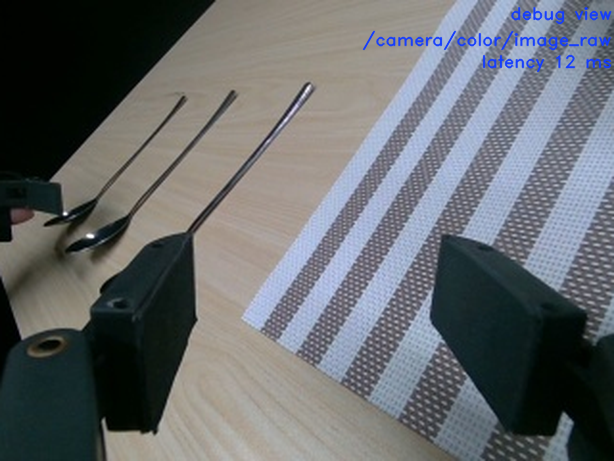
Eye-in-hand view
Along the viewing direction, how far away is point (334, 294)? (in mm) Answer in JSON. {"estimate_mm": 162}
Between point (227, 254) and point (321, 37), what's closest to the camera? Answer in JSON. {"estimate": "point (227, 254)"}
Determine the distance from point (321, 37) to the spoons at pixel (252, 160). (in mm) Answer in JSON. {"estimate_mm": 129}
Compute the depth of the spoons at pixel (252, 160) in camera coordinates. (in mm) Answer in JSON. {"estimate_mm": 261}
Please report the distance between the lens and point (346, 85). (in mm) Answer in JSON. {"estimate_mm": 256}
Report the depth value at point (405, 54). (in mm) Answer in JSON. {"estimate_mm": 240}
